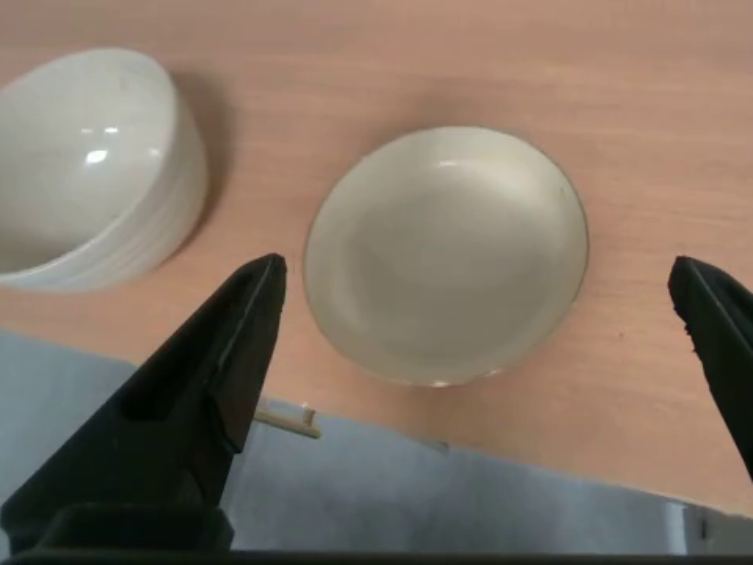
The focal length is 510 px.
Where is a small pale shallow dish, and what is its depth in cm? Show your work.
Pixel: (447, 244)
Edges: (337, 349), (551, 162)
Size in pixels = sqrt((551 - 337)**2 + (349 - 162)**2) = 284 px
Actual size ~ 14.3 cm
Depth = focal length * actual size / size in pixels = 510 * 14.3 / 284 = 25.7 cm
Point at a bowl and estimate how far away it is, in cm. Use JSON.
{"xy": [74, 157], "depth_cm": 33.3}
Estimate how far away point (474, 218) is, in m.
0.283
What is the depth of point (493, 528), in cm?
96.6
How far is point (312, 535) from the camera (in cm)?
105.5
